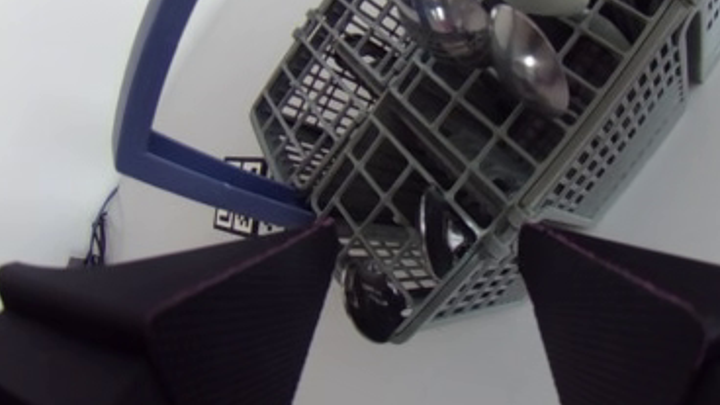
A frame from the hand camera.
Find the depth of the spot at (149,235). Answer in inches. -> Estimated at 23.3 in.
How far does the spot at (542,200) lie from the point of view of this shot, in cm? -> Looks like 13.8 cm.
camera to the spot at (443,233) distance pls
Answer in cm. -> Approximately 14.0 cm.
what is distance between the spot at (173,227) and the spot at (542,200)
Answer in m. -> Roughly 0.502 m.
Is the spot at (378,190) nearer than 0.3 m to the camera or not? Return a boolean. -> true
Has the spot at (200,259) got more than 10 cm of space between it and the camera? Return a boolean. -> false
